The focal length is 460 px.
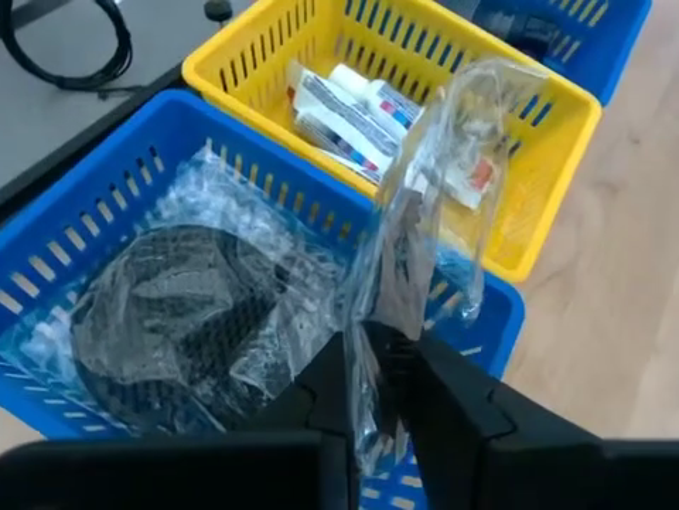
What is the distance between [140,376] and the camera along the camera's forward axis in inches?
5.60

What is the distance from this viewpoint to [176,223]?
0.584 feet

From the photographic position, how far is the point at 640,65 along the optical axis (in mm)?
336

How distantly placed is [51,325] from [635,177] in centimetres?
31.7

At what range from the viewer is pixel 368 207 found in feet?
0.549

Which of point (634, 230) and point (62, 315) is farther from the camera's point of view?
point (634, 230)

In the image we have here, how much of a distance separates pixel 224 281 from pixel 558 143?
6.48 inches

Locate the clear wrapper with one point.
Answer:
(379, 319)

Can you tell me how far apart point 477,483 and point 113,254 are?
154mm

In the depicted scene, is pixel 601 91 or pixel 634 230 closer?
pixel 601 91

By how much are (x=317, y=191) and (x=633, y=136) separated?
24.2 cm

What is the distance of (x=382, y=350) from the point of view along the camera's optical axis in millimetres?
90

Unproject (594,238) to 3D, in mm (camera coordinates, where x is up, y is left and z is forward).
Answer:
(9, -143, 256)

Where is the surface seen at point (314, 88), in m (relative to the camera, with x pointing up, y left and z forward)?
(0.084, 0.013, 0.232)

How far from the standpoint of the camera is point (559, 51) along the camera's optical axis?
29.3 cm

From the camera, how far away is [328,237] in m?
0.186

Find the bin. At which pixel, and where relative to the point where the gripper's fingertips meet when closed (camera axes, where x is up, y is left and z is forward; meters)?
(50, 269), offset (0.015, 0.110, 0.048)

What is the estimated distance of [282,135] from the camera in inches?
6.97

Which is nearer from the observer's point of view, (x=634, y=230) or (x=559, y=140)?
(x=559, y=140)

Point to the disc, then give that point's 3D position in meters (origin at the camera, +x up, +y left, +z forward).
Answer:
(396, 248), at (0.001, -0.011, 0.091)
